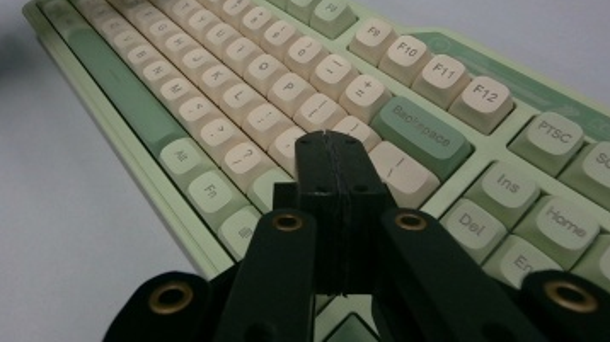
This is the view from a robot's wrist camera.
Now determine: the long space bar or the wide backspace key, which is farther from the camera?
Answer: long space bar
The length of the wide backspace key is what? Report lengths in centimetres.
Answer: 3.6
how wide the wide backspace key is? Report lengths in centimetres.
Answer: 1.8
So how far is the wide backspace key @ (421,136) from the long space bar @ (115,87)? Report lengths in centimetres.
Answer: 15.1
